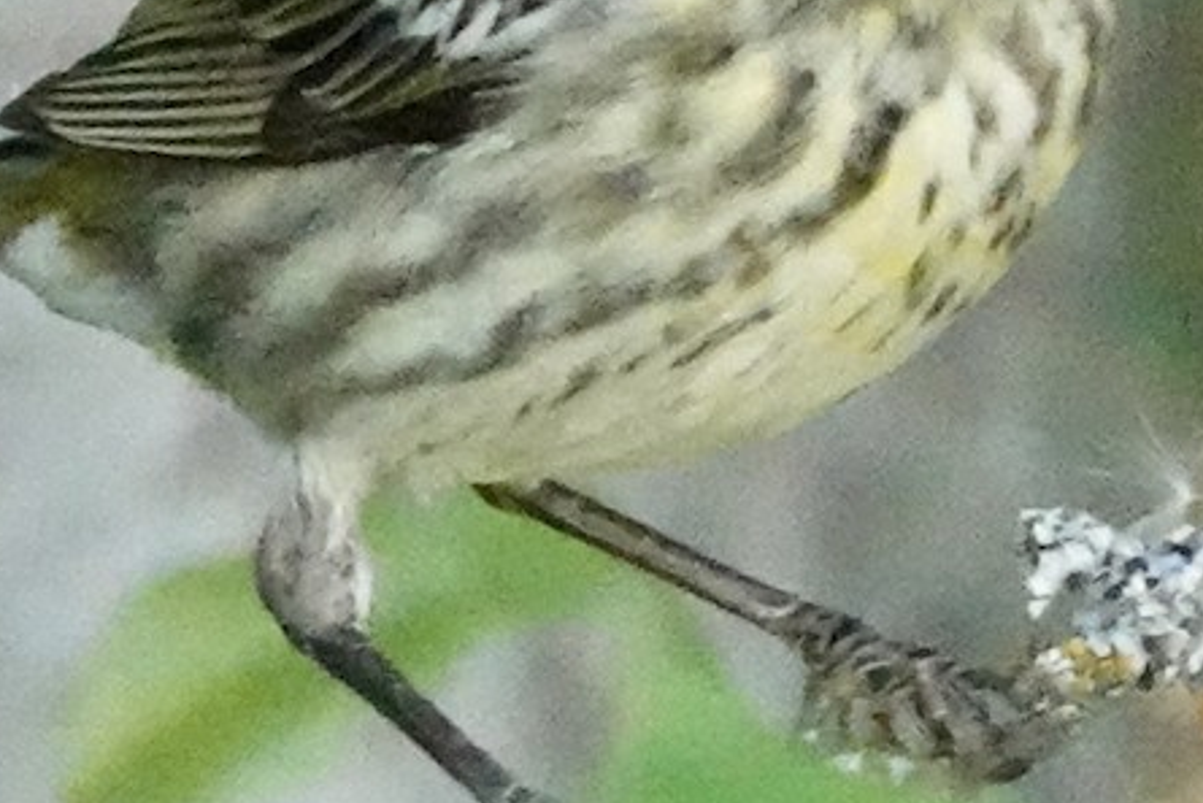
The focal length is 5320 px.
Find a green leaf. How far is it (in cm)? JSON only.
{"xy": [258, 688], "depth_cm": 33.1}
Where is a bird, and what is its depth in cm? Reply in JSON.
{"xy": [606, 101], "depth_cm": 36.8}
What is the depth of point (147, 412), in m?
0.474
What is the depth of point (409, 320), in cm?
37.6
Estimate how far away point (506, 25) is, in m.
0.378
